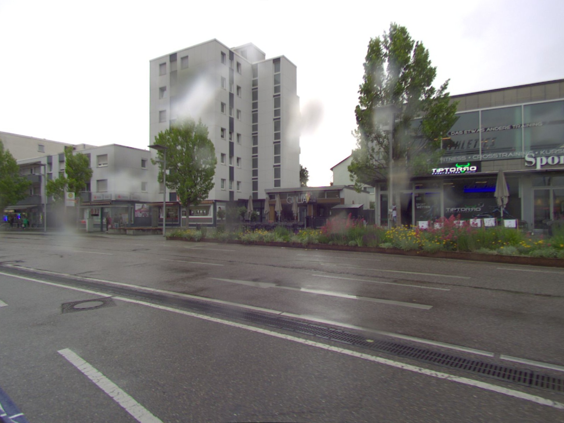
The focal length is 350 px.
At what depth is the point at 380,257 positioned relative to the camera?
11447mm

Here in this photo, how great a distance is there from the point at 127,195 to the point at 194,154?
18.4m

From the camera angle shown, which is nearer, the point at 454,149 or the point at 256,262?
the point at 256,262

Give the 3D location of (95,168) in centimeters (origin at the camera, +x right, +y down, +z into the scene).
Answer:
(-2113, -474, 3892)

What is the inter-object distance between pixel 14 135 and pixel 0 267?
5840 cm

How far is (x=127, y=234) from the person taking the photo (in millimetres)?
26546

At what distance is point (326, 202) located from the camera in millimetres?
34315

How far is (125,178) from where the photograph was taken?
38907 mm

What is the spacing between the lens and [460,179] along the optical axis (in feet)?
71.1

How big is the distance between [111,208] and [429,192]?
86.0 ft

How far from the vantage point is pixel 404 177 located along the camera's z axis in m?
22.1

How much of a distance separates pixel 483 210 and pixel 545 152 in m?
4.05

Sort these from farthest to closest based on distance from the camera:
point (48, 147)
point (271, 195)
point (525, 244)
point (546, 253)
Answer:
point (48, 147), point (271, 195), point (525, 244), point (546, 253)

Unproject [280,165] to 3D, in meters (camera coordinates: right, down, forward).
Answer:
(-0.20, -5.22, 41.59)

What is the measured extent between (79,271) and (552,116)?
22765mm

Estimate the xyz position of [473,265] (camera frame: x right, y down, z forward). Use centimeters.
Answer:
(491, 136, 931)

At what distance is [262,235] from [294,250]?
2.84 metres

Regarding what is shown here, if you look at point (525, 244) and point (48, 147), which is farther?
point (48, 147)

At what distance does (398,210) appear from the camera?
62.6 ft

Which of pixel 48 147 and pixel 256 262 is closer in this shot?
pixel 256 262

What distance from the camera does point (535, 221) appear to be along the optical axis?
1956cm

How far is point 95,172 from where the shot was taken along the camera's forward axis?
1535 inches

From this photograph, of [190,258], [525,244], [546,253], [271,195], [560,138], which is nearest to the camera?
[546,253]
